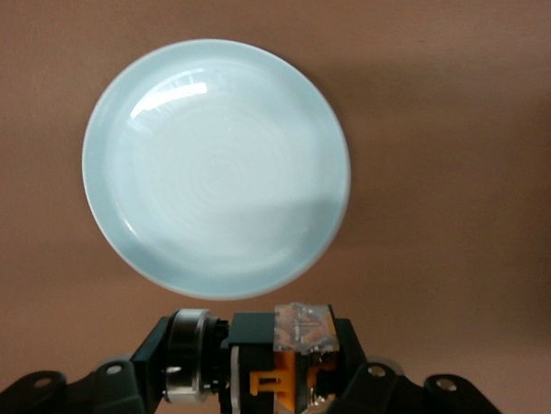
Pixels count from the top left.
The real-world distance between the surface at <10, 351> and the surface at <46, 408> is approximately 27 cm.
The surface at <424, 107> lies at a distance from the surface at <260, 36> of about 13 cm.
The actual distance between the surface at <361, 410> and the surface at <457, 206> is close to 24 cm.
